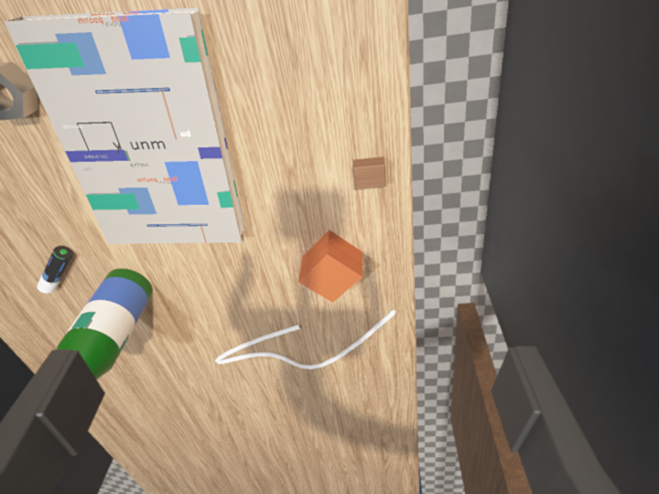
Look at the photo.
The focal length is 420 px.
(1) Tell me the distance between the camera and the nut at [18, 91]. Reply in plain English.
Solution: The image puts the nut at [18, 91] at a depth of 32.6 centimetres.
(2) Is it more than 300 centimetres from the camera to pixel [462, 265]?
Solution: no
(3) What depth would a depth sensor at the camera report for pixel [467, 220]? Reply in plain English.
Solution: Measured from the camera, pixel [467, 220] is 126.3 centimetres away.
(4) How far away does the book at [136, 121] sit from the point where this was shot? Reply in plain English.
Solution: The image puts the book at [136, 121] at a depth of 33.7 centimetres.
(5) What's the distance from my viewpoint to the battery at [55, 269]? Reply in plain English.
Solution: The estimated depth of the battery at [55, 269] from the camera is 44.5 centimetres.
(6) For this image, determine the depth of the bottle at [108, 319]. Reply in plain English.
Solution: The image puts the bottle at [108, 319] at a depth of 41.1 centimetres.
(7) How far into the scene is the block at [369, 173], counting from the camera? Reply in plain English.
Solution: Measured from the camera, the block at [369, 173] is 35.9 centimetres away.
